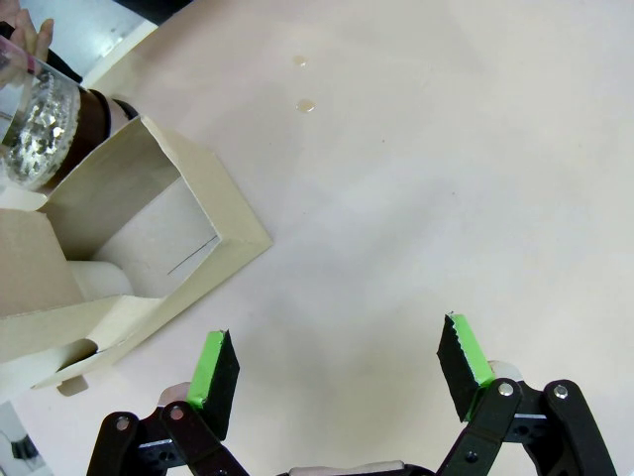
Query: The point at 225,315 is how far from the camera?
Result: 252 millimetres
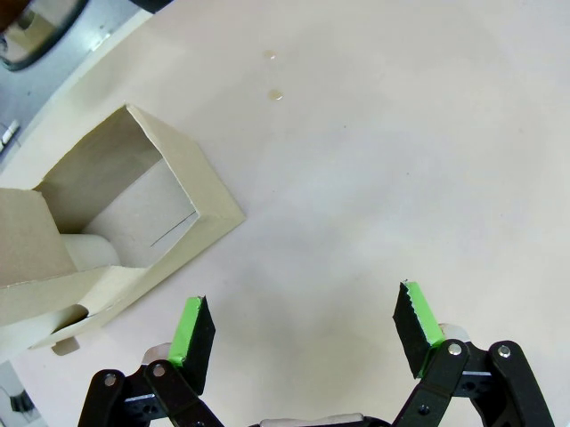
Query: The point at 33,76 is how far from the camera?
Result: 1354 millimetres
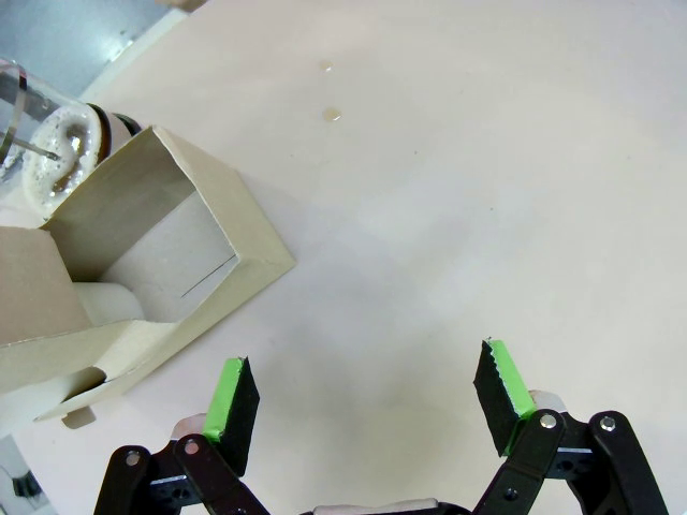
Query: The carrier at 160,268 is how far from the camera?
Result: 264 millimetres
